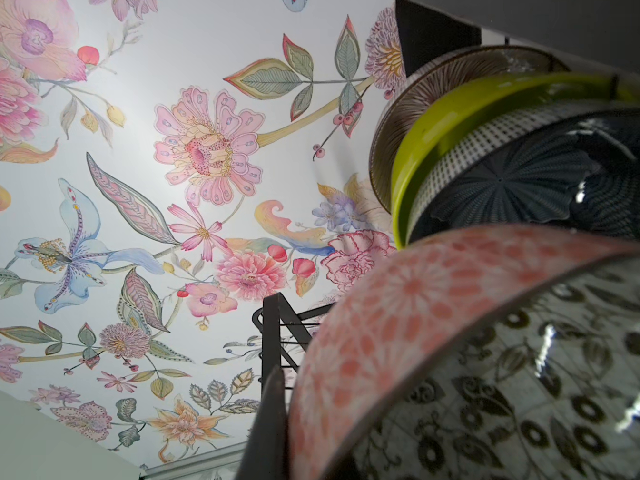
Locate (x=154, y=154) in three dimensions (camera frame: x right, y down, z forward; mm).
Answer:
(-209, -102, 380)

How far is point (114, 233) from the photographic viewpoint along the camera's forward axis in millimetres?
443

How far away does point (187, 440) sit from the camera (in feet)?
2.791

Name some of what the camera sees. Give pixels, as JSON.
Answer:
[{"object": "black-and-white patterned bowl", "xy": [515, 383]}]

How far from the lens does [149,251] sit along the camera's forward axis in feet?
1.546

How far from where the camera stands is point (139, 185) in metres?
0.402

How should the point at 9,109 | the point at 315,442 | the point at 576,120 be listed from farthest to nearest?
the point at 9,109 → the point at 576,120 → the point at 315,442

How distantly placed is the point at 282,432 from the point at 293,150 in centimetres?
36.5

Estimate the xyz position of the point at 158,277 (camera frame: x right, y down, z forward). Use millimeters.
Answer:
(-265, 56, 506)

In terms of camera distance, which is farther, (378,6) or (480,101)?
(378,6)

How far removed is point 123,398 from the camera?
703 millimetres

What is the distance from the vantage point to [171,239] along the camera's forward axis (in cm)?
46.4

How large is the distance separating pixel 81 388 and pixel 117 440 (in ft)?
0.766

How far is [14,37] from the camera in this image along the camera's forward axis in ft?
0.916

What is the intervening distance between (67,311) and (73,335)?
0.062 meters

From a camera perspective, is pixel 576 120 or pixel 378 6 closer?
pixel 576 120

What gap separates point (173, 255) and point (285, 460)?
18.39 inches

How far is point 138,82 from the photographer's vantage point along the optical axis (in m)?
0.325
